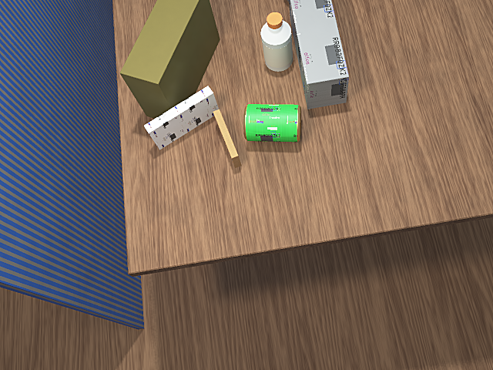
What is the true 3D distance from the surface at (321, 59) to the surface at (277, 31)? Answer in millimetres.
104
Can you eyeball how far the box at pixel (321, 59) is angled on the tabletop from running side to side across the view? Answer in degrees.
83
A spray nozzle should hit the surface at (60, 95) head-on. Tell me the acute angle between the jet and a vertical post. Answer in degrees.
90
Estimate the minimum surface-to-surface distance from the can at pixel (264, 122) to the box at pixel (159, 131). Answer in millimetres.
64
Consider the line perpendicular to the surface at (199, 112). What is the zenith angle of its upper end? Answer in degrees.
90
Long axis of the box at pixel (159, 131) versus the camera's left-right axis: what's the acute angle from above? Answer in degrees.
33
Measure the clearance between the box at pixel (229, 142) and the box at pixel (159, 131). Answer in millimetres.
18
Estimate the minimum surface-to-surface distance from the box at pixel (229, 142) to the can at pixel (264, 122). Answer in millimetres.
26
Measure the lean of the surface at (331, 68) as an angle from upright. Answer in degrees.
90
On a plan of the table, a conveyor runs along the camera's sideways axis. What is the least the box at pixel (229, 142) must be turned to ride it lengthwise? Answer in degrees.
69
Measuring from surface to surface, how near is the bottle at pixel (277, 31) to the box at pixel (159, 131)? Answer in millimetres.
143
